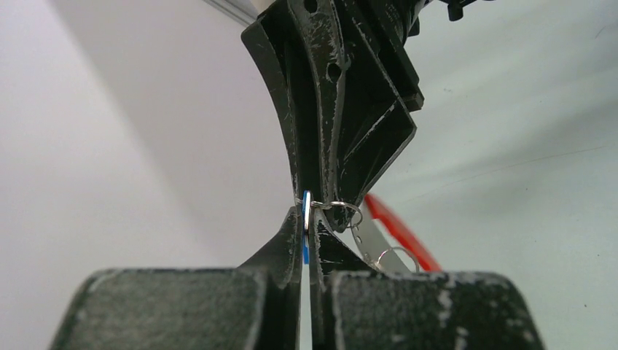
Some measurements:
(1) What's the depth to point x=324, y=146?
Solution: Looks like 16.0 cm.
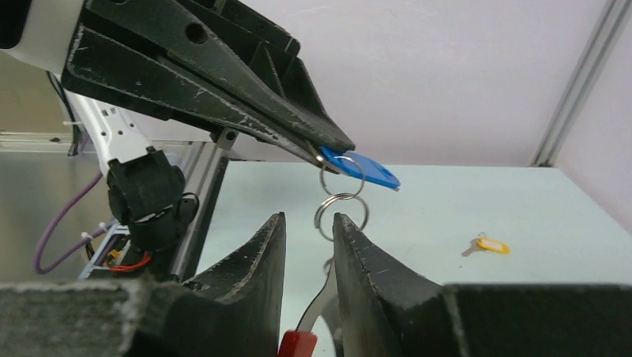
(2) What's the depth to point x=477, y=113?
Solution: Looks like 75.5 cm.
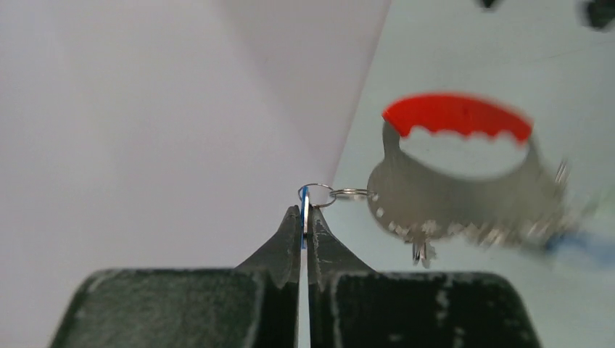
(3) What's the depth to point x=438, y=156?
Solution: Looks like 47.2 cm.
